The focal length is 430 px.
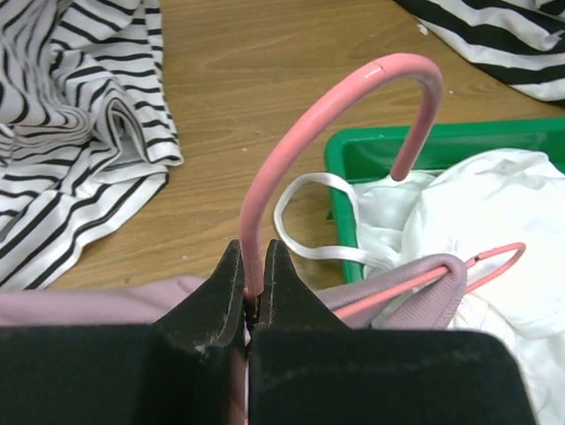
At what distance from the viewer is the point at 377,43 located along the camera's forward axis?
41.4cm

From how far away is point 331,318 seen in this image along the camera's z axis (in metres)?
0.084

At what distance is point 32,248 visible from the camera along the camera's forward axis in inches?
12.12

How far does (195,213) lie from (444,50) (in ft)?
0.948

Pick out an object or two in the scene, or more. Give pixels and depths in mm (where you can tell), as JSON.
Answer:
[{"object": "table", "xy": [241, 51], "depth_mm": 399}, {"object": "white cloth", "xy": [492, 215], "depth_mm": 319}, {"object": "pink-red wire hanger", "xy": [301, 139]}]

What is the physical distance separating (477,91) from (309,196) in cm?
19.8

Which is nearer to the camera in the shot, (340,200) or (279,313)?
(279,313)

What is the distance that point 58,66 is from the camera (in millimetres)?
337

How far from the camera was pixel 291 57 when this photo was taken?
1.315 feet

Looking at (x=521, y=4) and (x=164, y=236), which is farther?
(x=521, y=4)

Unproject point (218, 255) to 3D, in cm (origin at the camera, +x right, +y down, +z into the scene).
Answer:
(-5.0, 3.3, 33.3)

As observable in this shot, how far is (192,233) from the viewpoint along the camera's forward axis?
0.337m

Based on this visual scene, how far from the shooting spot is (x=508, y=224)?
0.318m

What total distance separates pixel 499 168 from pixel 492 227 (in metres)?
0.051

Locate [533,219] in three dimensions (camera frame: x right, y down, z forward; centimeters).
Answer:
(18.8, 0.5, 32.0)

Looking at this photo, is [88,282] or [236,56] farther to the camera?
[236,56]

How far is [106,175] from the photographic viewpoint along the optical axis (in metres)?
0.339

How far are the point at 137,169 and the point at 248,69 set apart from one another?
14.0 centimetres
